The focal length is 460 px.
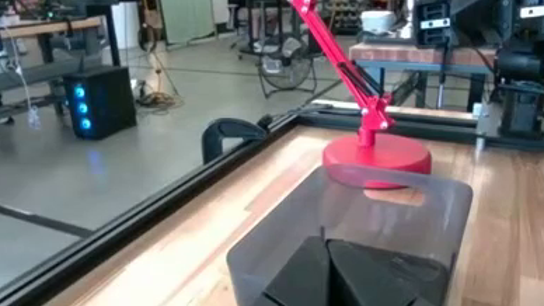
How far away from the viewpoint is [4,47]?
3570 mm

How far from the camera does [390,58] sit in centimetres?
184.0

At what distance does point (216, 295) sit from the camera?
383mm

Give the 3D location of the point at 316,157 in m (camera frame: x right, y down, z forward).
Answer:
(0.066, 0.008, 0.677)

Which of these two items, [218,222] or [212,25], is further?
[212,25]

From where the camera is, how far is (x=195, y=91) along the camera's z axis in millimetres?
5171

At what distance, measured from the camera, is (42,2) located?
152.28 inches

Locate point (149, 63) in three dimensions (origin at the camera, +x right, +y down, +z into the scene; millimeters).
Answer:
(-1494, -1079, 5696)

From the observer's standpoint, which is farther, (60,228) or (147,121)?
(147,121)

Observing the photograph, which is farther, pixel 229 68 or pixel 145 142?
pixel 229 68

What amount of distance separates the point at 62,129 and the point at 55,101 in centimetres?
27.3

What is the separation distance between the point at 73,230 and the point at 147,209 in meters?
2.07

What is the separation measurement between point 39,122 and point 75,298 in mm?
4319

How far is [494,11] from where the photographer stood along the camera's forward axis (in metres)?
0.52

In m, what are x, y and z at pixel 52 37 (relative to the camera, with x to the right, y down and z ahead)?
(-1.896, -0.995, 4.065)

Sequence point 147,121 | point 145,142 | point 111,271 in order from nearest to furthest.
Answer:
point 111,271 < point 145,142 < point 147,121

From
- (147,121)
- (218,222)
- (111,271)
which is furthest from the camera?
(147,121)

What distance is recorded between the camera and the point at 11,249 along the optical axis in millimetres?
2209

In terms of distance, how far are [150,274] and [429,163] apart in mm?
388

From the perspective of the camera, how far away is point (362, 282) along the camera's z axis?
79 millimetres

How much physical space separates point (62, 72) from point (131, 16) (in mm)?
2043

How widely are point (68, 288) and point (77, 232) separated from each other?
83.37 inches

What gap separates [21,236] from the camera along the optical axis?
7.628ft
